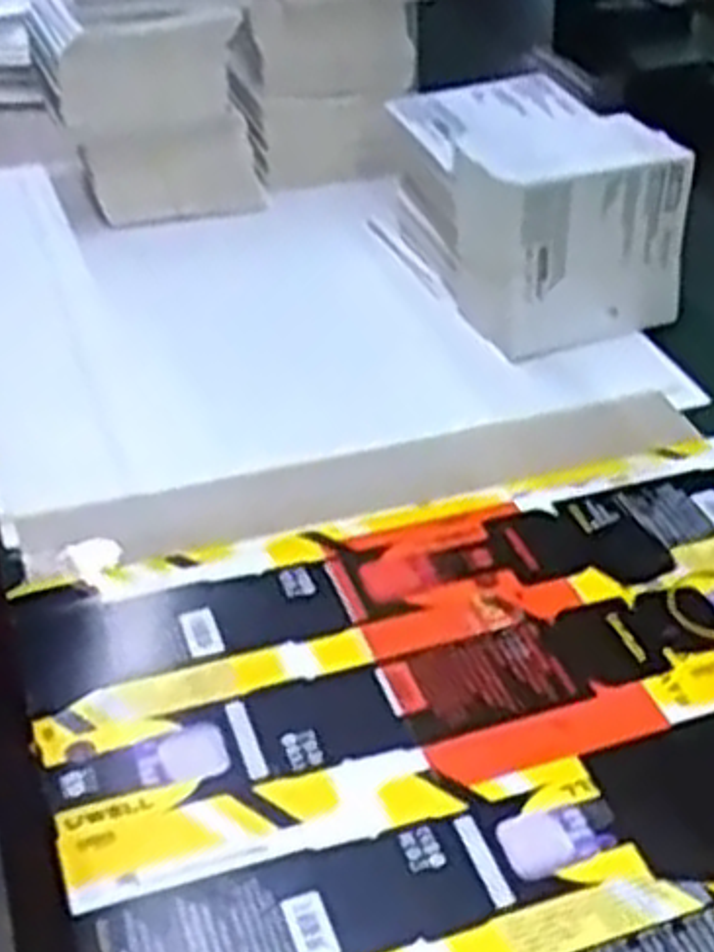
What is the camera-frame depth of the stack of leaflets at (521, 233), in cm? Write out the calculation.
Opposite edges: (398, 202), (689, 202)
Physical size across the view ~ 19.0 cm
Apparent size = 689 - 398 = 291 px
Focal length ~ 1370 px
Distance from the camera = focal length * physical size / apparent size = 1370 * 19.0 / 291 = 89.5 cm
